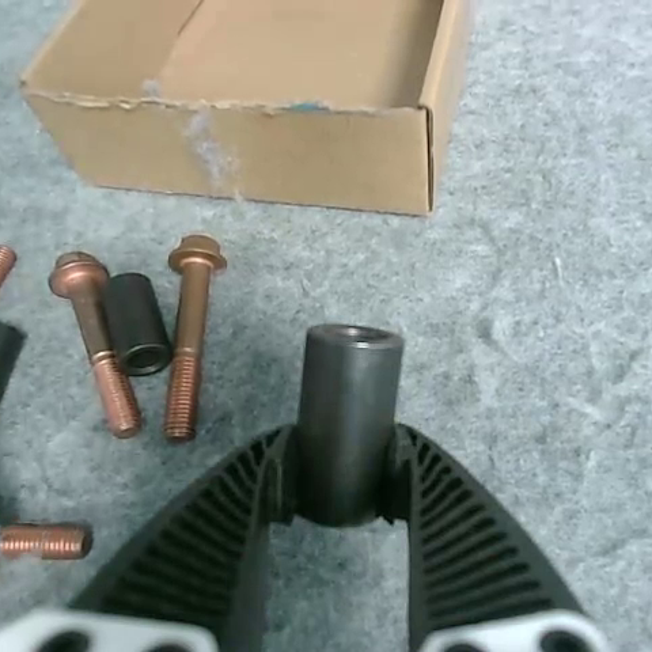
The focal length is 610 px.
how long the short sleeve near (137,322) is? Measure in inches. 1.5 inches or so.
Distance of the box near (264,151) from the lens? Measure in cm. Roughly 21.7 centimeters from the viewpoint.
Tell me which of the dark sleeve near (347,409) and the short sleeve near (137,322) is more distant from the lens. The more distant is the short sleeve.
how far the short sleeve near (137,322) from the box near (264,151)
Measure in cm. Roughly 7.4 centimeters in a straight line.
